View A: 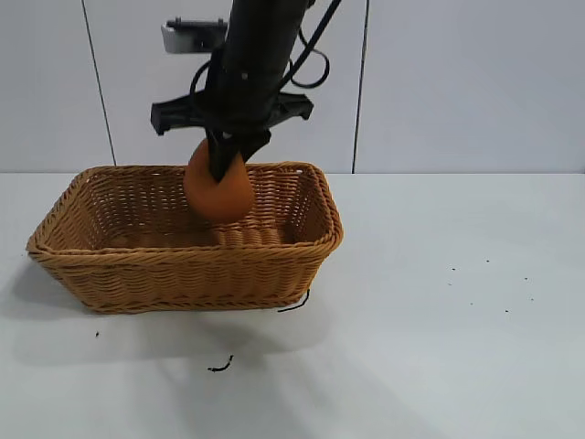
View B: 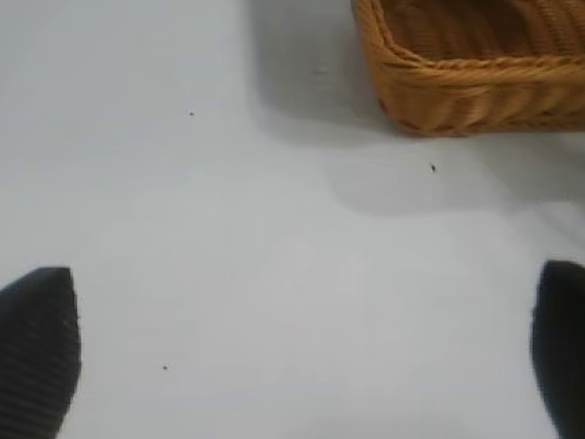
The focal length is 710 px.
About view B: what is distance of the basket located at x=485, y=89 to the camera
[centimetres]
40.0
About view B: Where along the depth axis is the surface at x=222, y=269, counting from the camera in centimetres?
40.6
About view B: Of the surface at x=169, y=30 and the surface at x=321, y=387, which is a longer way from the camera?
surface at x=169, y=30
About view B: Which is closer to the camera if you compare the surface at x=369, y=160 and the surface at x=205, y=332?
surface at x=205, y=332
